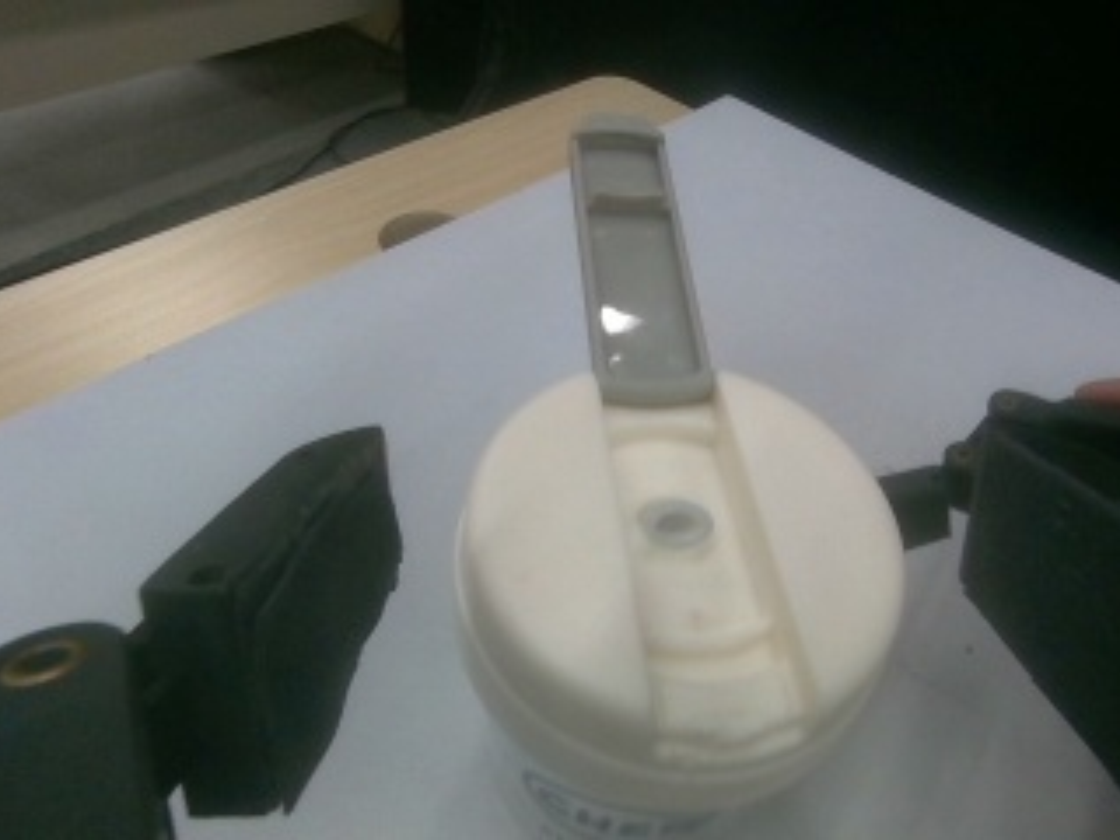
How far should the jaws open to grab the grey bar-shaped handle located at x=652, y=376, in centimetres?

Something like 2.4 centimeters.

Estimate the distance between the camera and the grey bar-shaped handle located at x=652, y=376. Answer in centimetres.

That's 15.8 centimeters.

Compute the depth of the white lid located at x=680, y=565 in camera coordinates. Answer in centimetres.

Roughly 12.9 centimeters.

